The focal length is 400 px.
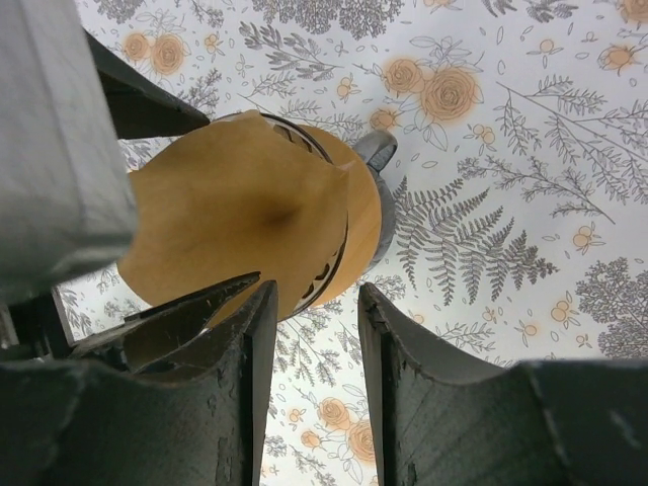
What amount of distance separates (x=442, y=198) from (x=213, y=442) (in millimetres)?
300

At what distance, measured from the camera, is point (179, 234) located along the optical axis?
208 millimetres

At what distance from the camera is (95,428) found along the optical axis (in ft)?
0.112

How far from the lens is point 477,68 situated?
0.313m

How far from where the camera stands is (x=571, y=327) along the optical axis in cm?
30.8

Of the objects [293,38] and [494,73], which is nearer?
[494,73]

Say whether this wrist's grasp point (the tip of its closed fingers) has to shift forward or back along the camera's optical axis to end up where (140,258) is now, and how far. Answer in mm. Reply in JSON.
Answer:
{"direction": "forward", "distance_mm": 58}

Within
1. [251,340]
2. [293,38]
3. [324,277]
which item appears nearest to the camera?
[251,340]

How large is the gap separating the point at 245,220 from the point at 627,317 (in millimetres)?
292

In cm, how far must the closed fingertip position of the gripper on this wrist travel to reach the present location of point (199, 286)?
8.7

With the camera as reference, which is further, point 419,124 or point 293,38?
point 293,38

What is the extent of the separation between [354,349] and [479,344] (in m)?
0.108

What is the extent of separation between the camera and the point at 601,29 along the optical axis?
0.939ft

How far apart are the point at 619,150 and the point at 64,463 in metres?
0.362

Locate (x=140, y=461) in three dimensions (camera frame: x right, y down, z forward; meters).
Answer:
(-0.020, 0.023, 0.042)

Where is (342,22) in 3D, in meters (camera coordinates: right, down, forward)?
(0.018, -0.193, 0.343)

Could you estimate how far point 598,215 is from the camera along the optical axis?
29.6cm

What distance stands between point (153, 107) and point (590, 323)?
1.089 ft

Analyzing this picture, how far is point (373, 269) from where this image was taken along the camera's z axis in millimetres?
352

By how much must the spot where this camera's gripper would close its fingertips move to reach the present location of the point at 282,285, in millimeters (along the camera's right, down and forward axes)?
(-16, 2, 38)

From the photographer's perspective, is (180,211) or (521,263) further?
(521,263)

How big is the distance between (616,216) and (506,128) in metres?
0.104

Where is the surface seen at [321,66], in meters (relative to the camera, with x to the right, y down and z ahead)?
(-0.001, -0.158, 0.352)

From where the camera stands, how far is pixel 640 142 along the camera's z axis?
0.285 m

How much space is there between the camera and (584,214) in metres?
0.299

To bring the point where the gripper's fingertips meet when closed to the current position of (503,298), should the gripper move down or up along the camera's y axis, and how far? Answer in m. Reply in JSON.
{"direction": "down", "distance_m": 0.026}

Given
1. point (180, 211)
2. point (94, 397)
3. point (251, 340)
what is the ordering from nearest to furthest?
point (94, 397) → point (251, 340) → point (180, 211)
